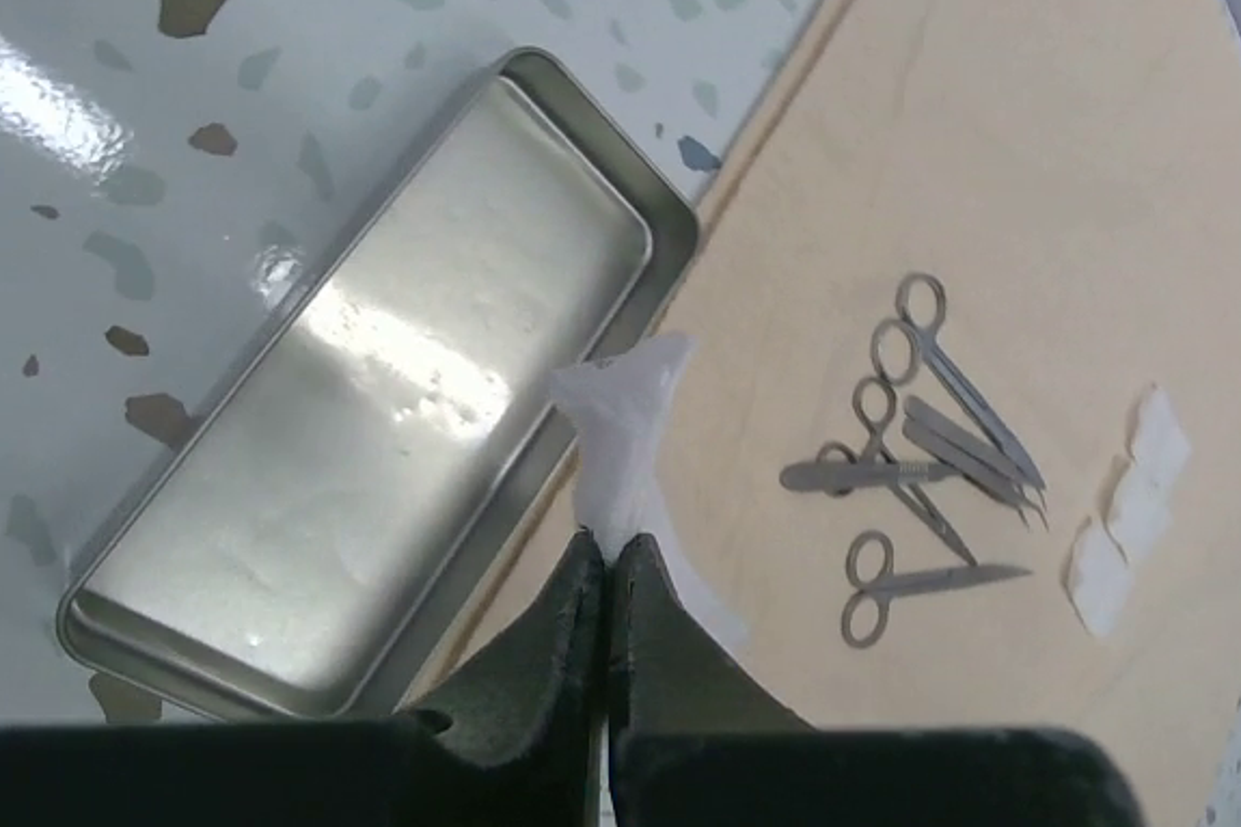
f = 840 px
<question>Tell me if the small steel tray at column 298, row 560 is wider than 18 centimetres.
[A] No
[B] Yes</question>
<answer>[A]</answer>
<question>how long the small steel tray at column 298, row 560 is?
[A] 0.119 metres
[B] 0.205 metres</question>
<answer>[B]</answer>
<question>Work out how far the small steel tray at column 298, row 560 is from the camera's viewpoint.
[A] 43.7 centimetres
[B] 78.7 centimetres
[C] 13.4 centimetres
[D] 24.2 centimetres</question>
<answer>[D]</answer>
